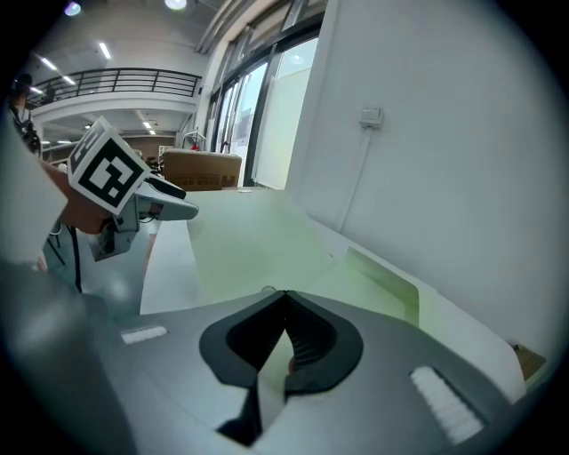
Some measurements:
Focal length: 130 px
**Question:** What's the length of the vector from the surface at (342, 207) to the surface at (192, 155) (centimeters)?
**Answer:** Estimated: 82.6 centimetres.

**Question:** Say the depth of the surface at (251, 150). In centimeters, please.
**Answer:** I'd estimate 147.2 centimetres.

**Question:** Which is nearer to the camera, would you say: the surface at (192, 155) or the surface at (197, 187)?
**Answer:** Going with the surface at (192, 155).

